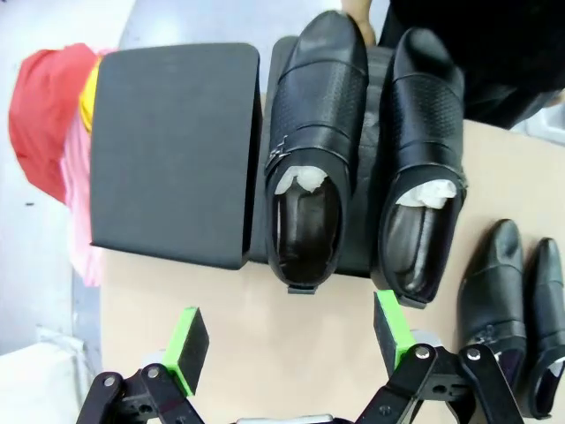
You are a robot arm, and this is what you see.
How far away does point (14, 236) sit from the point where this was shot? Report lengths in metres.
1.491 m.

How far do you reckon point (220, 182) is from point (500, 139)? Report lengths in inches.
16.0 in.

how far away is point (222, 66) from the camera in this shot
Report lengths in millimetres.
317 mm.

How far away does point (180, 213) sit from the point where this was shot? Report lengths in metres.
0.356 m.

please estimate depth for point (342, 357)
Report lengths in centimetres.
40.5 cm.

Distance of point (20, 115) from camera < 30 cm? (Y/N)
N.

